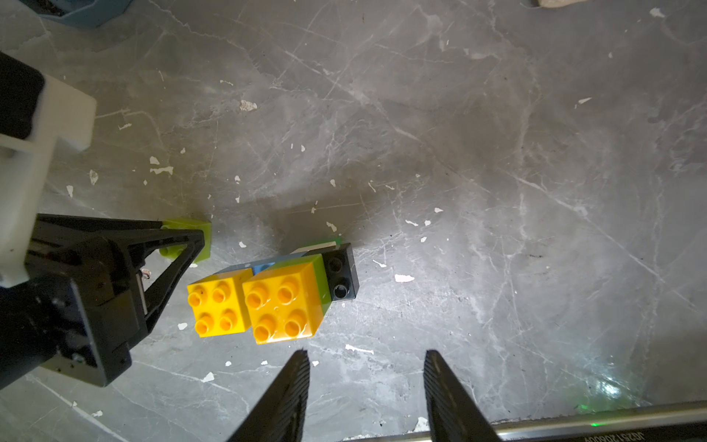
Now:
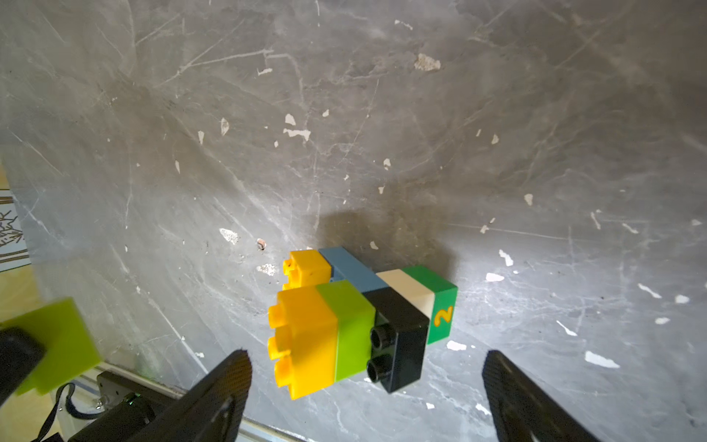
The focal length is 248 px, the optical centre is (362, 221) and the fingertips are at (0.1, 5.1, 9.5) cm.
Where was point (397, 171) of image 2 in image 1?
[246, 183]
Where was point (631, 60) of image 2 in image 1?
[359, 91]
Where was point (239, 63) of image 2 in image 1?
[100, 122]
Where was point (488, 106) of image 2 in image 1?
[293, 128]
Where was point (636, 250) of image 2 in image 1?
[397, 199]
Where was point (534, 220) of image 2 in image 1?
[340, 195]
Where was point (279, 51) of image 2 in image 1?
[135, 109]
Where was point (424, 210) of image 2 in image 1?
[271, 207]
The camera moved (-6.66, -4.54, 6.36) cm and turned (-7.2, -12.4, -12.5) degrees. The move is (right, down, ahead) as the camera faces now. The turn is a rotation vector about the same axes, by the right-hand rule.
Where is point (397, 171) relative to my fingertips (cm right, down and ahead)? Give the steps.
In image 1: (246, 183)
Lens distortion: small
Without the rotation = (246, 183) rotated by (7.2, 12.4, 12.5) degrees = (317, 136)
Disparity in x = 317 - 397 = -80 px
Pixels from centre = 317 - 362 = -45 px
Depth = (focal length · move right - pixels from centre · move ahead) / disparity = (248 · (-6.66) - (-45) · 6.36) / (-80) = (-1651.68 - (-286.2)) / (-80) = -1365.48 / (-80) = 17.1 cm
Right of the camera ≈ 2.4 cm
Down from the camera ≈ -3.2 cm
From the fingertips = (right, down, depth) - fingertips = (2.4, -3.2, 17.1) - (0.1, 5.1, 9.5) = (2.3, -8.3, 7.6) cm
Is that point where the fingertips would close? no
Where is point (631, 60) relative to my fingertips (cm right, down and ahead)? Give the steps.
In image 1: (359, 91)
Lens distortion: small
Without the rotation = (359, 91) rotated by (7.2, 12.4, 12.5) degrees = (451, 52)
Disparity in x = 451 - 631 = -180 px
Pixels from centre = 451 - 362 = 89 px
Depth = (focal length · move right - pixels from centre · move ahead) / disparity = (248 · (-6.66) - 89 · 6.36) / (-180) = (-1651.68 - 566.04) / (-180) = -2217.72 / (-180) = 12.3 cm
Right of the camera ≈ 13.4 cm
Down from the camera ≈ -7.5 cm
From the fingertips = (right, down, depth) - fingertips = (13.4, -7.5, 12.3) - (0.1, 5.1, 9.5) = (13.3, -12.6, 2.8) cm
Is that point where the fingertips would close? no
